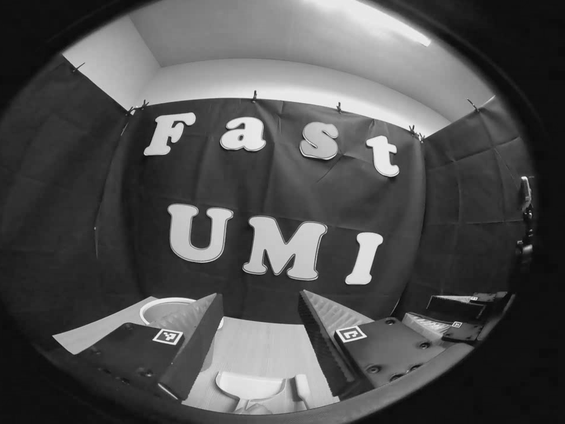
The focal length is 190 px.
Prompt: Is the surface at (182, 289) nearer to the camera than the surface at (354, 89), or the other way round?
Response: The surface at (182, 289) is in front.

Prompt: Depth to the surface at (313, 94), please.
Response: It's roughly 81.6 centimetres from the lens.

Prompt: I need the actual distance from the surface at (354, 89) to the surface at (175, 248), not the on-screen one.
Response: roughly 136.9 centimetres

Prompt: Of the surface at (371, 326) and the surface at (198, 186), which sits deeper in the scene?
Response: I'd go with the surface at (198, 186).

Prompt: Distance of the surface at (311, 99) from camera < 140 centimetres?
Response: yes

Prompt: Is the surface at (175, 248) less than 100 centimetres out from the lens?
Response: yes

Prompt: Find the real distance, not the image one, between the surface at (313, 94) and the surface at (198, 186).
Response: They're about 80.4 centimetres apart.

